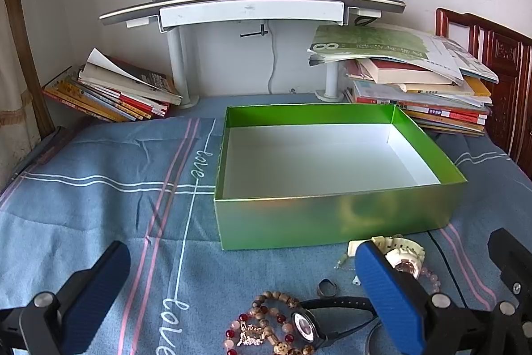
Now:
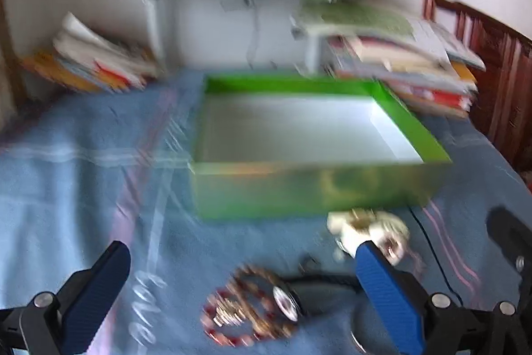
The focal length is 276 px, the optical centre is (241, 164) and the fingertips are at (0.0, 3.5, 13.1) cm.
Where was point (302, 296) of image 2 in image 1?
[320, 320]
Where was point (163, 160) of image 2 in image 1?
[187, 187]
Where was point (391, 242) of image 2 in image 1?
[406, 264]
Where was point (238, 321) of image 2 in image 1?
[258, 343]
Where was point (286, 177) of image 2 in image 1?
[305, 204]
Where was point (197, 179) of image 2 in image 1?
[219, 206]
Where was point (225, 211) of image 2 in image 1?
[248, 240]
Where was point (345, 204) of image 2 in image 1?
[364, 231]
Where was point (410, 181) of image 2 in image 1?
[427, 203]
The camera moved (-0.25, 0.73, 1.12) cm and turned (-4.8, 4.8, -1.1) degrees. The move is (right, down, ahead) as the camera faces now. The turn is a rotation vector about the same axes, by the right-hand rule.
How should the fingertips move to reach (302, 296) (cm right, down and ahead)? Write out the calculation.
Same point in image 1: (320, 320)
Lens distortion: too large to triangulate
Depth by eye ≈ 21.4 cm
Right of the camera ≈ 5.2 cm
Down from the camera ≈ 11.3 cm
From the fingertips = (right, down, depth) - fingertips = (5.2, 11.3, 21.4) - (0.0, 3.5, 13.1) = (5.2, 7.8, 8.3) cm
Between the fingers? no
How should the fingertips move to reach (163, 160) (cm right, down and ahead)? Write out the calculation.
Same point in image 1: (187, 187)
Lens distortion: small
With the camera's turn undone = (187, 187) rotated by (4.8, -4.8, 1.1) degrees = (163, 163)
Disparity in y = 163 - 160 = 3 px, too small to triangulate
Depth by eye ≈ 35.5 cm
Right of the camera ≈ -10.2 cm
Down from the camera ≈ -0.5 cm
From the fingertips = (right, down, depth) - fingertips = (-10.2, -0.5, 35.5) - (0.0, 3.5, 13.1) = (-10.2, -4.0, 22.4) cm
Between the fingers? no
